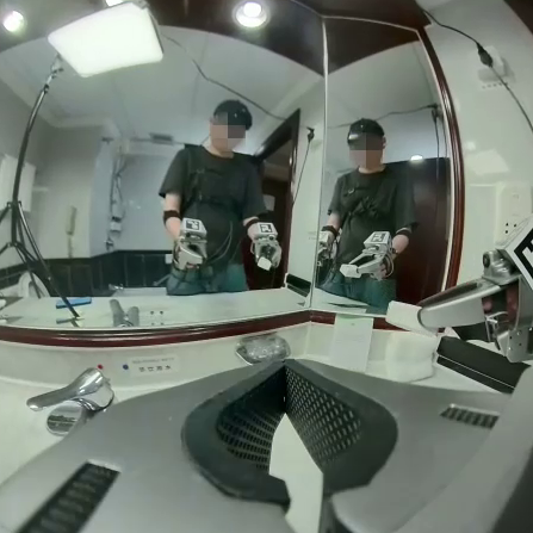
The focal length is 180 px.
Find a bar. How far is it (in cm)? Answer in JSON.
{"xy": [415, 317], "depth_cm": 19.2}
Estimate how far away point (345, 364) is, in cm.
38.8
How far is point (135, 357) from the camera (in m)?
0.27
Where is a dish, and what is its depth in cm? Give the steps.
Location: (262, 351)
Endpoints: (236, 352), (287, 344)
Span in the image = √((287 − 236)² + (352 − 344)²) = 52 px
Real span ≈ 10.7 cm
Depth = focal length × real span / span in the image = 180 × 10.7 / 52 = 37.0 cm
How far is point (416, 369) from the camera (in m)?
0.35
